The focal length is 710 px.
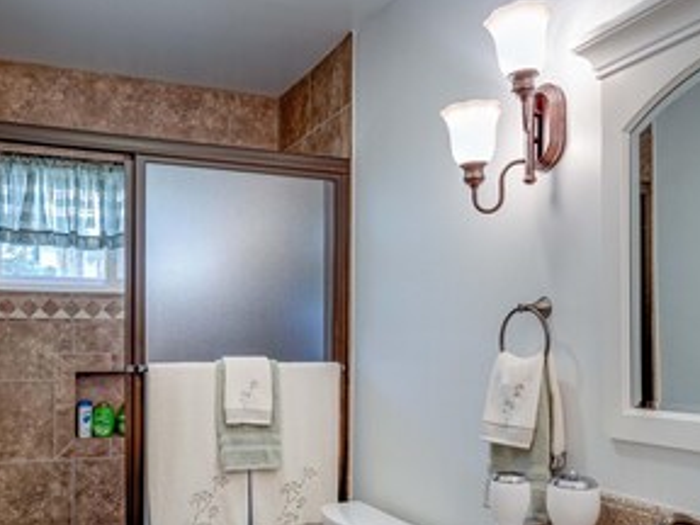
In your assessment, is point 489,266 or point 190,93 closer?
point 489,266

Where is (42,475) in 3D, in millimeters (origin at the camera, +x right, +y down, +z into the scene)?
(-1409, 973, 3047)

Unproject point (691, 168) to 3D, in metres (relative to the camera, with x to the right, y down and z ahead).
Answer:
(0.69, -0.18, 1.53)

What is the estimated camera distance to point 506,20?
174 centimetres

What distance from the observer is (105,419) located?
3197mm

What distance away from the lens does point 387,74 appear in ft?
8.76

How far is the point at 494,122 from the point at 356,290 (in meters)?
1.02

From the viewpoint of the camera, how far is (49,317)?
126 inches

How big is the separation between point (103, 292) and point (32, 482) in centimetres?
93

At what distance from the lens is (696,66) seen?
151 centimetres

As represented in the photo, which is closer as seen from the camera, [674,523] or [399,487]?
[674,523]

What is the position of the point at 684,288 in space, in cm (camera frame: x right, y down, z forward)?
(68, 6, 151)

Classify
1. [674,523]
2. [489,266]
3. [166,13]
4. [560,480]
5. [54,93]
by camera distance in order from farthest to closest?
1. [54,93]
2. [166,13]
3. [489,266]
4. [560,480]
5. [674,523]

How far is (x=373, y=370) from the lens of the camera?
2.60 m

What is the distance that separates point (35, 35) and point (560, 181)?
7.37 feet

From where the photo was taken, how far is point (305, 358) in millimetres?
2660

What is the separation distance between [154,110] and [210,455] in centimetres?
184

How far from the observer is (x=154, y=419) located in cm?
230

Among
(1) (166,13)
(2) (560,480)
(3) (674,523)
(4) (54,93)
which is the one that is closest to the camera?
(3) (674,523)

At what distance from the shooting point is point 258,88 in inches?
141

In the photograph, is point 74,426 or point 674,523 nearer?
point 674,523

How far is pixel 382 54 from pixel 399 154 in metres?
0.42

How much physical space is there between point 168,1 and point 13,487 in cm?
214
